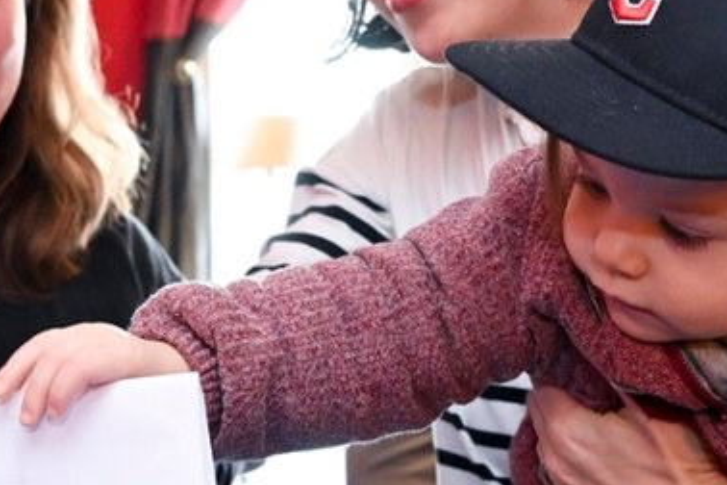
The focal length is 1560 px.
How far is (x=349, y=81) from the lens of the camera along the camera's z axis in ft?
19.5

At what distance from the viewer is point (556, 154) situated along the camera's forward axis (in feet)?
3.26

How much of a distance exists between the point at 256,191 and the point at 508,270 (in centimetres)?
518

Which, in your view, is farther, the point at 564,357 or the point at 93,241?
the point at 93,241

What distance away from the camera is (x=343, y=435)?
95cm

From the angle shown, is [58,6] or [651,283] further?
[58,6]

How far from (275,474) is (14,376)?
2.94m

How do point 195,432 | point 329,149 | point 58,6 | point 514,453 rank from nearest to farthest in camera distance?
point 195,432 < point 514,453 < point 329,149 < point 58,6

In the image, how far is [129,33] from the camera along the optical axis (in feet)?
19.6

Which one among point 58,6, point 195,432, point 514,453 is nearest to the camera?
point 195,432

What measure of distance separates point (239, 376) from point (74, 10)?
835 millimetres

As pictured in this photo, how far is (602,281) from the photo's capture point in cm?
93

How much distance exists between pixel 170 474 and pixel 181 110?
5159 mm

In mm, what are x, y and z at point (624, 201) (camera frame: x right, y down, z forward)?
(149, -24, 924)

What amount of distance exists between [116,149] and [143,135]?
4.19m

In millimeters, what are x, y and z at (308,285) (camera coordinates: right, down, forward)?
(-34, 26, 955)

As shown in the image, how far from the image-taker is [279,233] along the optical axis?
125 centimetres

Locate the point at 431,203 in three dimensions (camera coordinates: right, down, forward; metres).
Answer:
(0.05, -0.03, 1.26)

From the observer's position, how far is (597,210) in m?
0.94

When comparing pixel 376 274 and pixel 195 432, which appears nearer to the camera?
pixel 195 432

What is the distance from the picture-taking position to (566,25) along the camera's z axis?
4.02 ft

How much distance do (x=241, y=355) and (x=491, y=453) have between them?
1.22 feet

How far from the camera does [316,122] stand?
18.9 ft
